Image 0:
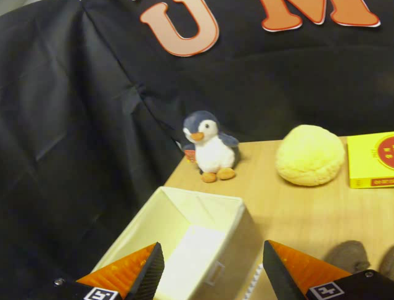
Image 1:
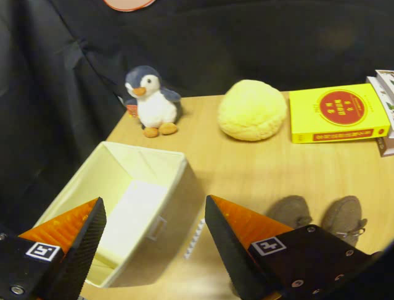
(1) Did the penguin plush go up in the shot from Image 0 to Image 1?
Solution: yes
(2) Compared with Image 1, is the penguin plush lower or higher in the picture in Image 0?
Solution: lower
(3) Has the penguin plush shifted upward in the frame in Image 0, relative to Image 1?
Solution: no
